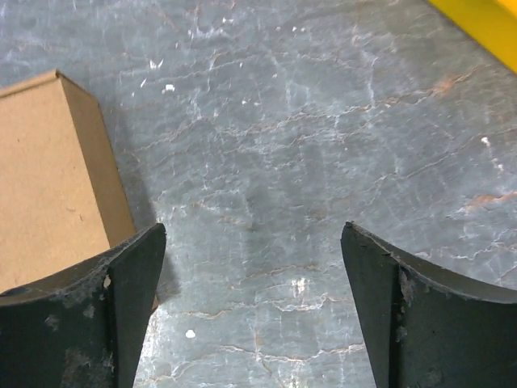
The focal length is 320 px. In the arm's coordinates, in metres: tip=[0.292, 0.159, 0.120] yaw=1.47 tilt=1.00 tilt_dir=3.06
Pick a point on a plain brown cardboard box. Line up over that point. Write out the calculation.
Plain brown cardboard box: pixel (65, 213)
Going straight down, the gripper lands at: (258, 233)
Offset right in the picture ≈ -0.126 m
Offset up in the picture ≈ 0.013 m
Picture right, in the arm's axes = (cos(yaw), sin(yaw)) = (cos(1.47), sin(1.47)) = (0.101, 0.995)
Picture up, in the arm's axes = (-sin(yaw), cos(yaw)) = (-0.995, 0.101)
Move = offset right · picture right + offset up · picture up = -0.126 · (0.101, 0.995) + 0.013 · (-0.995, 0.101) = (-0.026, -0.124) m
Target = tip + move = (0.292, 0.159) + (-0.026, -0.124) = (0.266, 0.035) m
Length of the move = √((-0.026)² + (-0.124)²) = 0.127 m
Lined up already (within 0.02 m)? 0.127 ≥ 0.02, so no
